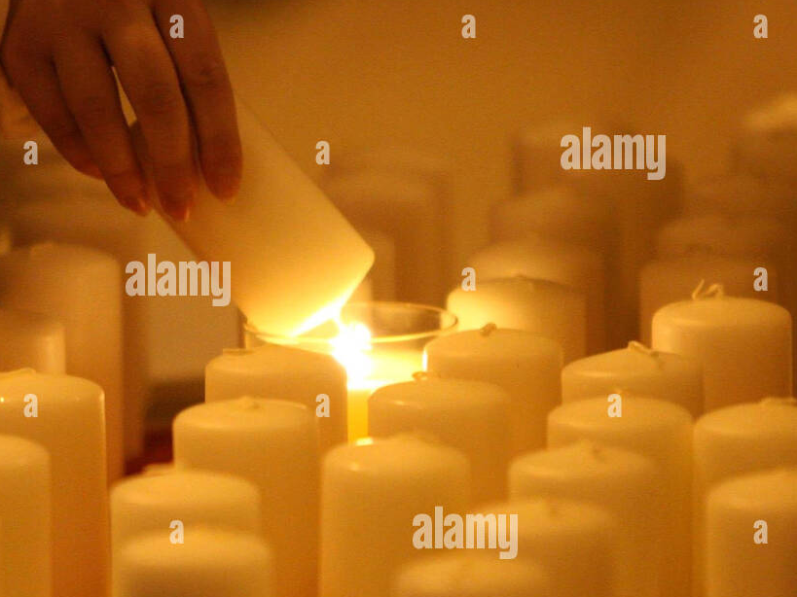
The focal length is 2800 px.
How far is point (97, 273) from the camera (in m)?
1.338
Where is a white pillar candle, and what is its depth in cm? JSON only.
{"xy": [284, 504], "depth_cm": 111.3}
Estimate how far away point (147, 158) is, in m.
1.255
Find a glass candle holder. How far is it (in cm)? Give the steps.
Position in the image: (369, 347)
Opposite edges: (245, 347), (455, 327)
Apparent size = sqrt((455 - 245)^2 + (347 - 327)^2) = 211 px
Real size ≈ 9.6 cm
Depth = focal length * real size / apparent size = 2800 * 9.6 / 211 = 127.4 cm
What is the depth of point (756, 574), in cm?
103.1
